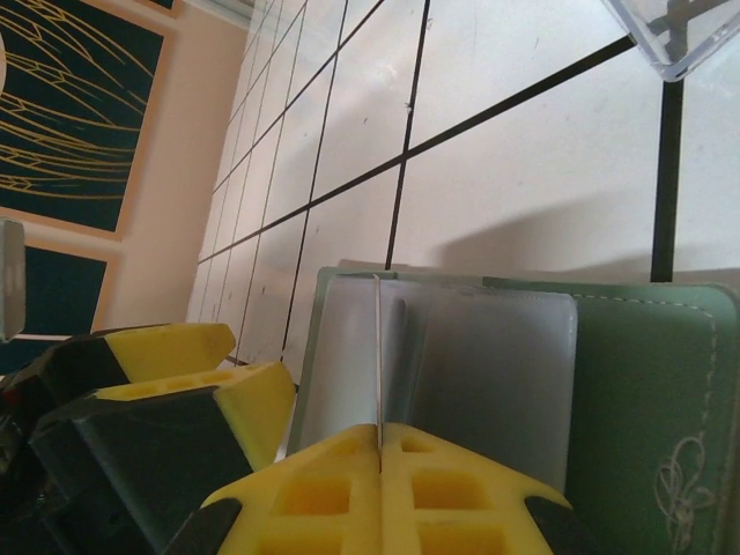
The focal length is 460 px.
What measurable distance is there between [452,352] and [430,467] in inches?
2.06

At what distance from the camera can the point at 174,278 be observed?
664 millimetres

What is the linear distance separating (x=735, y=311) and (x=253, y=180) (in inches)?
15.35

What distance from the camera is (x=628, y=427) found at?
8.2 cm

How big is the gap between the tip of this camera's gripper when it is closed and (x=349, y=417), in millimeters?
58

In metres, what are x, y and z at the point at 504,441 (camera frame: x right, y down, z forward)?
(0.030, 0.035, 0.099)

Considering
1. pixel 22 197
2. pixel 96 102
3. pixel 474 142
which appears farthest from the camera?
pixel 96 102

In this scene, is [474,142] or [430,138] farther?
[430,138]

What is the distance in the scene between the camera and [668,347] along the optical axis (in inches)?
3.08

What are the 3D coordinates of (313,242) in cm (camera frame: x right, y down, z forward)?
(-3.0, -2.1, 24.5)

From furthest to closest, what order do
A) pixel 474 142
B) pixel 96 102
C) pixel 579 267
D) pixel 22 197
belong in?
pixel 96 102, pixel 22 197, pixel 474 142, pixel 579 267

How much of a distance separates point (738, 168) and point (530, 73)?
65 millimetres

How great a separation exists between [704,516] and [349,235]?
0.16 m

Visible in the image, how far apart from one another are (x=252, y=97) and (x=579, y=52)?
0.47 meters

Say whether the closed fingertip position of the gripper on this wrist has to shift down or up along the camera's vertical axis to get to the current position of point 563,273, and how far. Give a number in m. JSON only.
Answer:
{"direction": "up", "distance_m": 0.036}

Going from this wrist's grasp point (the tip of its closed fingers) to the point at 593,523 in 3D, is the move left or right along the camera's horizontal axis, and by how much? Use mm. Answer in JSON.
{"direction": "right", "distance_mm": 39}

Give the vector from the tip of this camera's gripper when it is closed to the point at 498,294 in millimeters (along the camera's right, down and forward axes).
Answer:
(30, -31, 20)

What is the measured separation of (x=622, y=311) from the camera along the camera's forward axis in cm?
8.7

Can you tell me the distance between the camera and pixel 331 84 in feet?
0.91

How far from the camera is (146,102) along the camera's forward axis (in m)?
0.67

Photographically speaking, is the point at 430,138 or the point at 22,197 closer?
the point at 430,138

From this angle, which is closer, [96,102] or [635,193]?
[635,193]

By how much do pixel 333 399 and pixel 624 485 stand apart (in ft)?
0.33

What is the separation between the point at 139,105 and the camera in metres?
0.66

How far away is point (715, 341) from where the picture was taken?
7.2 centimetres

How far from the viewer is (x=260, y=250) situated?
341 mm

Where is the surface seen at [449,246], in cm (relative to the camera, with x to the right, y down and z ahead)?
(2.5, -1.1, 14.1)
